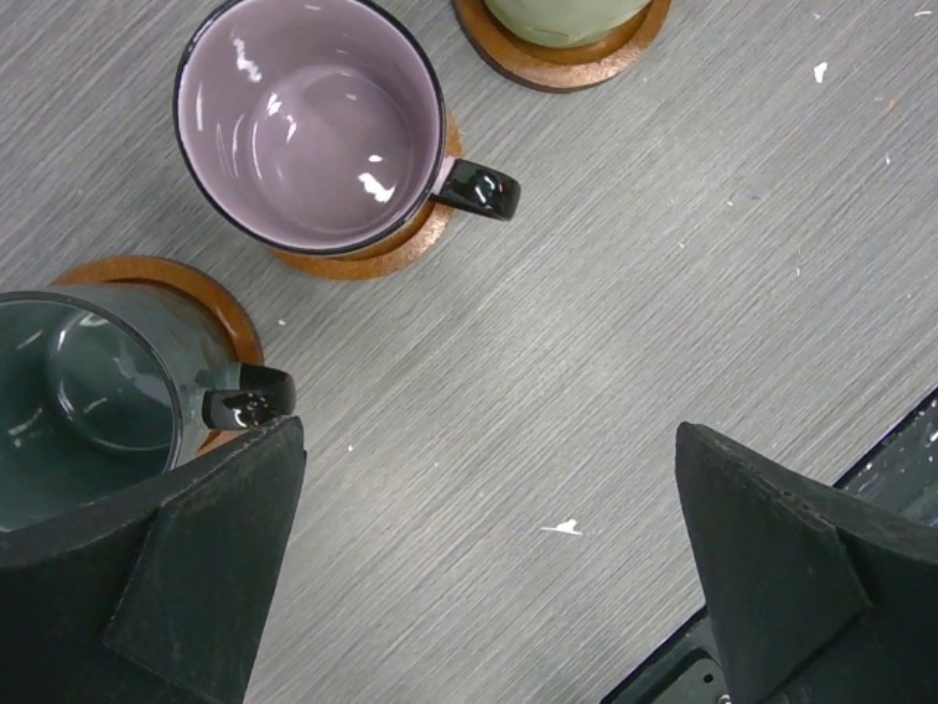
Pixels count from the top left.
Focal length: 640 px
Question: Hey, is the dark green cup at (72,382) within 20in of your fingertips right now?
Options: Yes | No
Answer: Yes

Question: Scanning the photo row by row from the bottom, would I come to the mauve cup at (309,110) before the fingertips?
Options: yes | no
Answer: no

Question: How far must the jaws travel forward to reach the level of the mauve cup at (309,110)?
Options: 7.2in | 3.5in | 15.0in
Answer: 7.2in

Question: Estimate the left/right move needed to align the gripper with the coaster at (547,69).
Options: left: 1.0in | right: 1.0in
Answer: right: 1.0in

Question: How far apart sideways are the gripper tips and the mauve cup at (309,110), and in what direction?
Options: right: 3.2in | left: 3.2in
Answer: left: 3.2in

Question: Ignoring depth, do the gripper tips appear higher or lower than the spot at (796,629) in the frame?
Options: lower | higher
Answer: higher

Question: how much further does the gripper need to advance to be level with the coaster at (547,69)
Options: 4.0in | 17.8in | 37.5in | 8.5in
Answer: 8.5in

